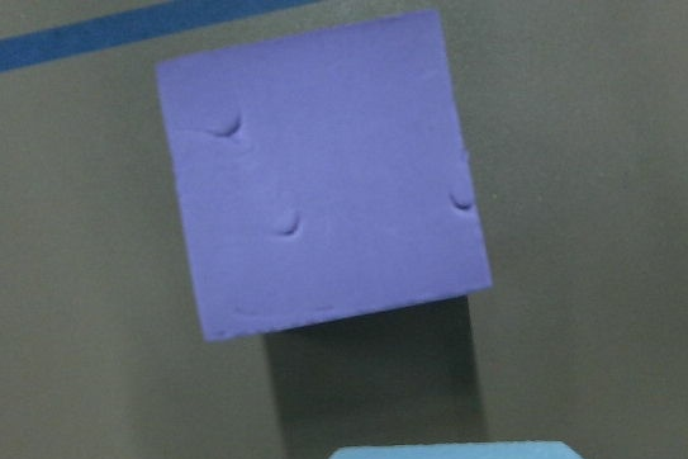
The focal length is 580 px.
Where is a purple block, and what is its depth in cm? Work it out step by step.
Pixel: (324, 184)
Opposite edges: (180, 202), (464, 149)
Size in the image = √((464 - 180)² + (202 - 149)²) = 289 px
Actual size ≈ 6.0 cm
Distance from the camera = focal length · actual size / size in the image = 580 · 6.0 / 289 = 12.0 cm
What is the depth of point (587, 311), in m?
0.180
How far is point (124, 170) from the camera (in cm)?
18.3
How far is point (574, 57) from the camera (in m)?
0.180
